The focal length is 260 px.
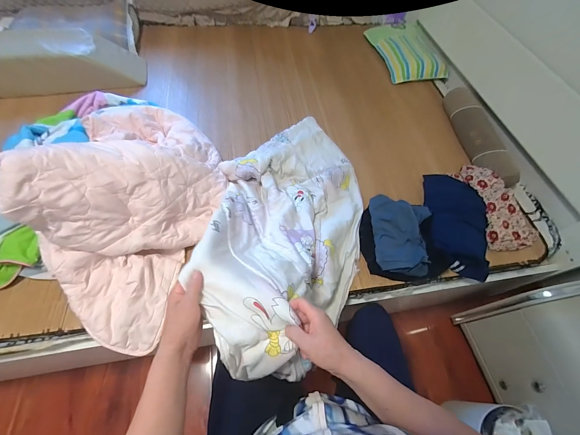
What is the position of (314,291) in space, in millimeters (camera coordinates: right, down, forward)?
(63, 194, 686)

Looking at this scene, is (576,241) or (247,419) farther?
(576,241)

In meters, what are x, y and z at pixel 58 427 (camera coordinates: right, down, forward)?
(-0.786, 0.715, 0.892)

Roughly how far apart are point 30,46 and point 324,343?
1.518 m

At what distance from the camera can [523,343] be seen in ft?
2.629

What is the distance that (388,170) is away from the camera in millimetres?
1010

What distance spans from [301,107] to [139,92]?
699 mm

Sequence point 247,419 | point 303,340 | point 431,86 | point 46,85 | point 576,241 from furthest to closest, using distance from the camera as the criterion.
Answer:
1. point 431,86
2. point 46,85
3. point 576,241
4. point 247,419
5. point 303,340

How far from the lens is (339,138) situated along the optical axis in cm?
107.4

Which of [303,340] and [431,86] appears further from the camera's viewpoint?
[431,86]

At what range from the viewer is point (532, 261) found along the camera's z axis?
850mm

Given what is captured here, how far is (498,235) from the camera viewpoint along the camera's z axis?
0.841 meters

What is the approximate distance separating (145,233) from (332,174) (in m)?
0.602

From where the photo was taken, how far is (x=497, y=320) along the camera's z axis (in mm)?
884

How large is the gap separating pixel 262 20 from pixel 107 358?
1.757m

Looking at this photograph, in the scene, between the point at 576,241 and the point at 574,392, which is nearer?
the point at 574,392

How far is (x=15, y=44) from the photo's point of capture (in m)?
1.040

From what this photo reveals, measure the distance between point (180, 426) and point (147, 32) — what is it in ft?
5.364

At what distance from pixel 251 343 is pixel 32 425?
1.069m

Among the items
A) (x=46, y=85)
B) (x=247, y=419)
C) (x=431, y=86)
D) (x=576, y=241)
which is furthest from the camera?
(x=431, y=86)

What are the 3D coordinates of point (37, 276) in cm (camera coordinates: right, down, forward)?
(-66.6, 15.7, 69.3)

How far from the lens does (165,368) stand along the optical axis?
370mm

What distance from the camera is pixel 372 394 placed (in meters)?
0.338
